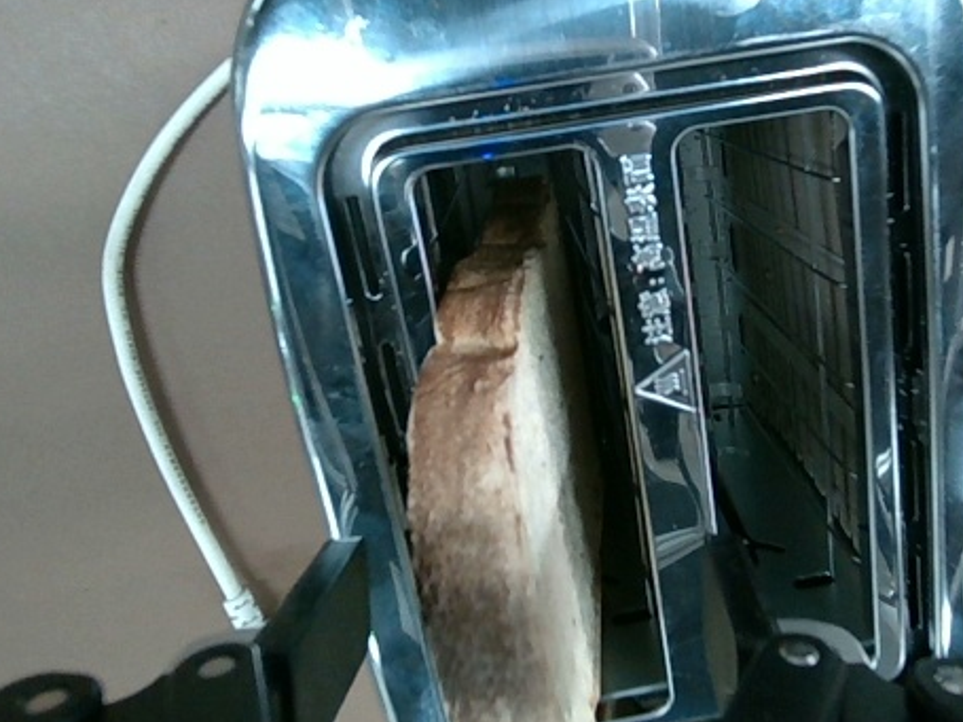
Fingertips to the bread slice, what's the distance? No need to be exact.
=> 0.04 m
